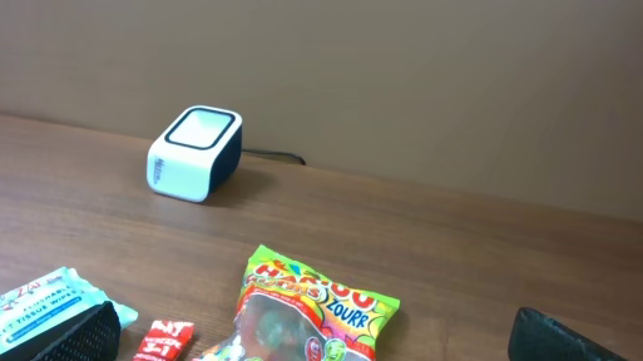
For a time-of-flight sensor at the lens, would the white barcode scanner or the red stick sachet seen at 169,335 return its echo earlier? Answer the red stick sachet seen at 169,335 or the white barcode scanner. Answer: the red stick sachet
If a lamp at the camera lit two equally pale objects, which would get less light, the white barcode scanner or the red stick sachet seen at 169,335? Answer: the white barcode scanner
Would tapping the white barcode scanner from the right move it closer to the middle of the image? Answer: no
